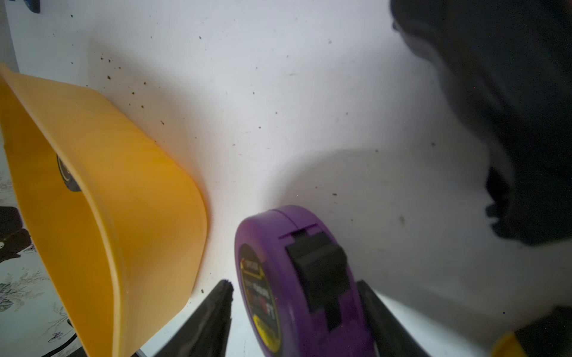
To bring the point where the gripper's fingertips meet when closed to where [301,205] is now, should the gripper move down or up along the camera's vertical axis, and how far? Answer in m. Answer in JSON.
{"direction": "up", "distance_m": 0.036}

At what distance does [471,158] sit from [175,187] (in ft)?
0.513

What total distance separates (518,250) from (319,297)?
0.239ft

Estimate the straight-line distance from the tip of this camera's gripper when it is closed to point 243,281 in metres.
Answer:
0.023

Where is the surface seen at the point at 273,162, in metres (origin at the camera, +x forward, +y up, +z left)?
(0.115, 0.008, 0.008)

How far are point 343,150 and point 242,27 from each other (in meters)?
0.084

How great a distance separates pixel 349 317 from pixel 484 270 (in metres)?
0.055

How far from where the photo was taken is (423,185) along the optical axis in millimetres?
82

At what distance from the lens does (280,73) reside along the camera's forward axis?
103 millimetres

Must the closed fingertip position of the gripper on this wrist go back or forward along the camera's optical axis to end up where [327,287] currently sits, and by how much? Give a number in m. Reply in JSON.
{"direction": "back", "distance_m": 0.025}

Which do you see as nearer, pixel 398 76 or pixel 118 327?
pixel 398 76

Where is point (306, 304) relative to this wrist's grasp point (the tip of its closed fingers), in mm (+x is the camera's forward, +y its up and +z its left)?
(-28, 11, -6)

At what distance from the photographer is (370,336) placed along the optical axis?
0.076m

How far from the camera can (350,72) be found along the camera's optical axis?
0.087 metres

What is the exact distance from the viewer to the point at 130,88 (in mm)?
182

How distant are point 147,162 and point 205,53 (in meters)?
0.079

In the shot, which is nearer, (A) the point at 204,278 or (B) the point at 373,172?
(B) the point at 373,172

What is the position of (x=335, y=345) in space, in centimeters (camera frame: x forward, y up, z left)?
(6.9, -5.4, -1.7)

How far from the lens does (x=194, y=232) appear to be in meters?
0.139

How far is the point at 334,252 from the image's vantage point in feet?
0.241

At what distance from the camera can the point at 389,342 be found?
2.71 inches

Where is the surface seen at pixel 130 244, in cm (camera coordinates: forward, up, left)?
(10.1, -3.2, 7.9)

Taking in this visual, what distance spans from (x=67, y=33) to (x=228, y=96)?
0.273 meters

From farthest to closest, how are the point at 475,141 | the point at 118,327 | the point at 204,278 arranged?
the point at 204,278, the point at 118,327, the point at 475,141

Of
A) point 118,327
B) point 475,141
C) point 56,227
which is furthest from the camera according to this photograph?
point 56,227

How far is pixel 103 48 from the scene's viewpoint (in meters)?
0.195
